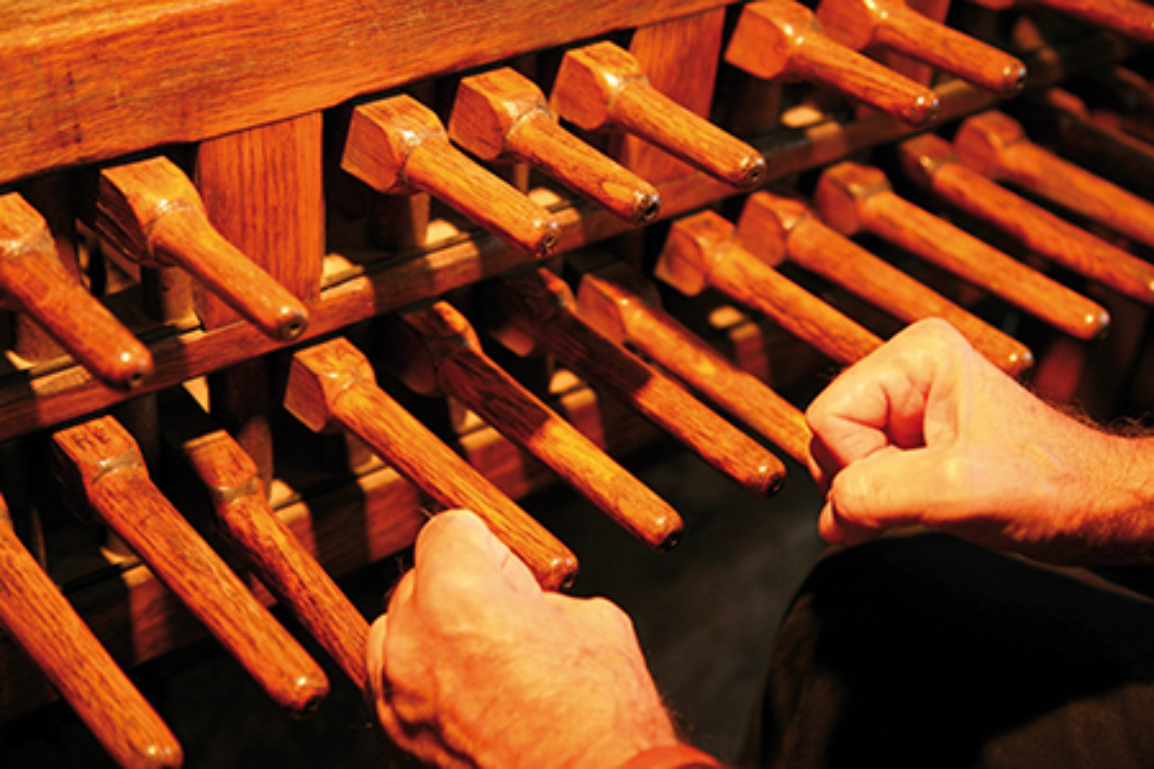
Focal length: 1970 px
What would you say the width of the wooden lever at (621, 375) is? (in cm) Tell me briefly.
About 2.0 cm, judging by the image.
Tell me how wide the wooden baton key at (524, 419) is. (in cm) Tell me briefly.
2.0 cm wide.
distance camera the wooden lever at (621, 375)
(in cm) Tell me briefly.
87.3 cm.
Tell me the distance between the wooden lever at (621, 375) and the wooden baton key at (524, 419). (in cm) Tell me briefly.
5.6 cm or so.
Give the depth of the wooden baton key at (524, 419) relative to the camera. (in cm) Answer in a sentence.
Its depth is about 84.0 cm.
